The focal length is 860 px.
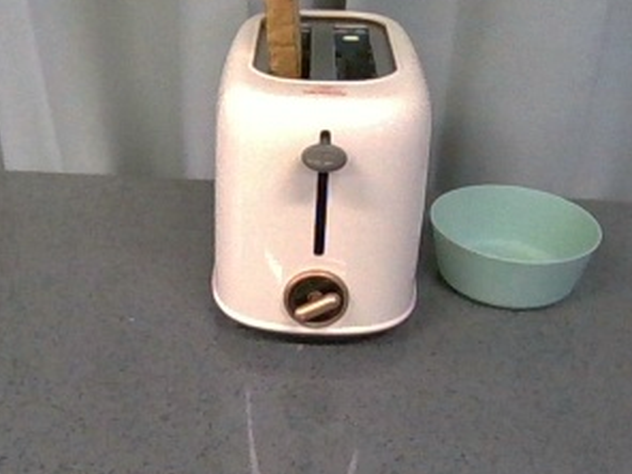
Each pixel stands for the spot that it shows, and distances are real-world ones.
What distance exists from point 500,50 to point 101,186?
363 millimetres

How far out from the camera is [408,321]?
1.924 feet

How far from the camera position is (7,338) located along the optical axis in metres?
0.54

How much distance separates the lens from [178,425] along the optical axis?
473mm

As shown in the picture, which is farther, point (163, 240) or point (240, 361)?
point (163, 240)

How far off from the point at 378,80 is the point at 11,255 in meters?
0.32

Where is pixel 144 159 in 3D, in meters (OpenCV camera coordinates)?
(-0.161, -0.072, 0.794)

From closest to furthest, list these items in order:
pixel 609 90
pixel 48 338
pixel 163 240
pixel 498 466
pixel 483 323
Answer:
1. pixel 498 466
2. pixel 48 338
3. pixel 483 323
4. pixel 163 240
5. pixel 609 90

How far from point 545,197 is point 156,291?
30.5 cm

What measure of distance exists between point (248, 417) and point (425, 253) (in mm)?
240

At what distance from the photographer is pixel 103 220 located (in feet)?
2.30

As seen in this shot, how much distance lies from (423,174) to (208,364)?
0.577 feet

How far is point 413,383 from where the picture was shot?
0.52 metres

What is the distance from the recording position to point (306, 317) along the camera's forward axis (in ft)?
1.70

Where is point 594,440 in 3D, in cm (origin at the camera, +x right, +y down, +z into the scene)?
(15.7, 11.5, 48.4)

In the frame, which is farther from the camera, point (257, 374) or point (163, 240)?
point (163, 240)

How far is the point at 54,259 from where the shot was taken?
0.64m

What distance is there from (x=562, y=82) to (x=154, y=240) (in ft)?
1.17

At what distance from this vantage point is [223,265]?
0.54 meters

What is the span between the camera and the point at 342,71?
0.55 metres

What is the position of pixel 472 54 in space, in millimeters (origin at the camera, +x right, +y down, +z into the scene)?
(130, -151, 737)

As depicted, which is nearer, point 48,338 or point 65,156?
point 48,338

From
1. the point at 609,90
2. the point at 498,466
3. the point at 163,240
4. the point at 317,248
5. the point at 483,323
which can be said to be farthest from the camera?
the point at 609,90
